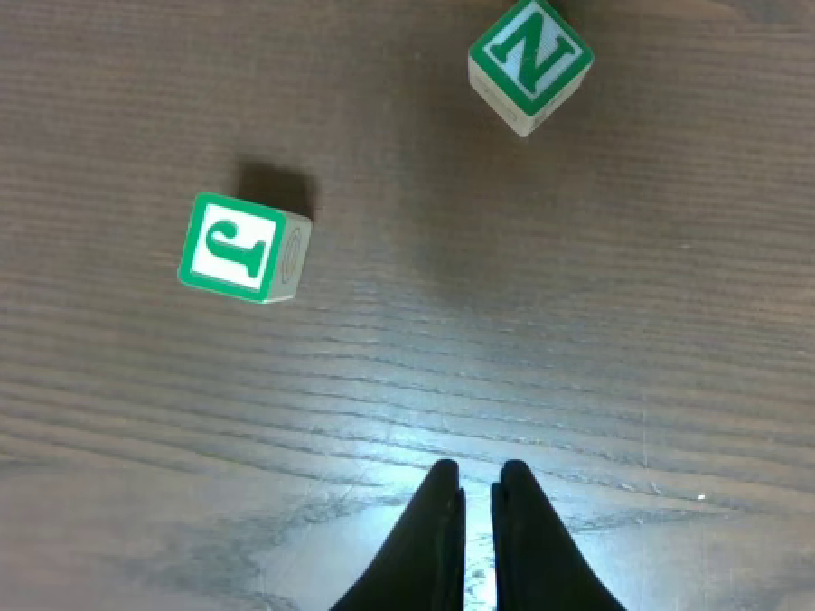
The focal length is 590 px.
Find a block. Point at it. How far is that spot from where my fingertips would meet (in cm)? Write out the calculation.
Where the fingertips would meet: at (468, 494), depth: about 9.5 cm
Block: at (532, 58), depth: about 18.2 cm
Ahead = object depth - fingertip depth = 18.2 - 9.5 = 8.7 cm
Right of the fingertips: about 1.9 cm
Down from the fingertips: about -10.4 cm
Straight-line distance = sqrt(ahead^2 + right^2 + down^2) = sqrt(8.7^2 + 1.9^2 + (-10.4)^2) = 13.7 cm
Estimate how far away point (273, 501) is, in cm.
22.0
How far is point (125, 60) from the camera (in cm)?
21.3
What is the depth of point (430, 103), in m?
0.213
